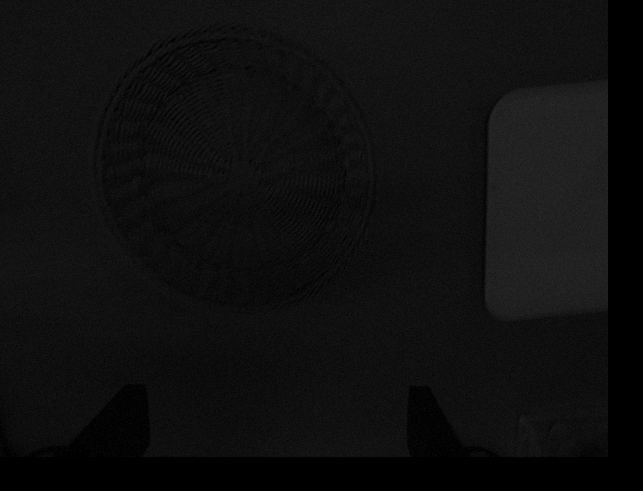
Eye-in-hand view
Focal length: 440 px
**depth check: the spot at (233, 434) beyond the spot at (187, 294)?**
Yes

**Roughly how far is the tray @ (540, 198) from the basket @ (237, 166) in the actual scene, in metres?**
Roughly 0.34 m

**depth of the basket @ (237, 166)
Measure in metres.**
Roughly 0.49 m

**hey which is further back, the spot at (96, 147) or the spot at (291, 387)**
The spot at (291, 387)

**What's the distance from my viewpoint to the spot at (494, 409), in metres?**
Roughly 0.58 m

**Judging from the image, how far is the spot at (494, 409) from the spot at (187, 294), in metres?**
Roughly 0.43 m

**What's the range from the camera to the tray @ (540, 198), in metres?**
Roughly 0.50 m

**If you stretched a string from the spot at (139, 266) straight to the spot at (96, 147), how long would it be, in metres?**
Roughly 0.13 m

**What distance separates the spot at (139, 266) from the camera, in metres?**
Roughly 0.47 m

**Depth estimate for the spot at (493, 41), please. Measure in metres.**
Roughly 0.46 m

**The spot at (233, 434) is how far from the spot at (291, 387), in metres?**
Roughly 0.11 m

